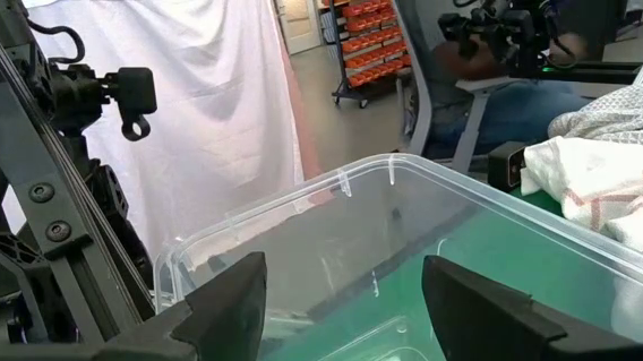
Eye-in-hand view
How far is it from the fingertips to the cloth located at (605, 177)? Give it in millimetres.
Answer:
Around 344 millimetres
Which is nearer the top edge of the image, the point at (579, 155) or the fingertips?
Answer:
The point at (579, 155)
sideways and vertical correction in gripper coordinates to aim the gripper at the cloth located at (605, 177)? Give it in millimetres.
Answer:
Right by 261 millimetres, down by 35 millimetres
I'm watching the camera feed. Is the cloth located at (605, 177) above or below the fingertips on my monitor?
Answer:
Above
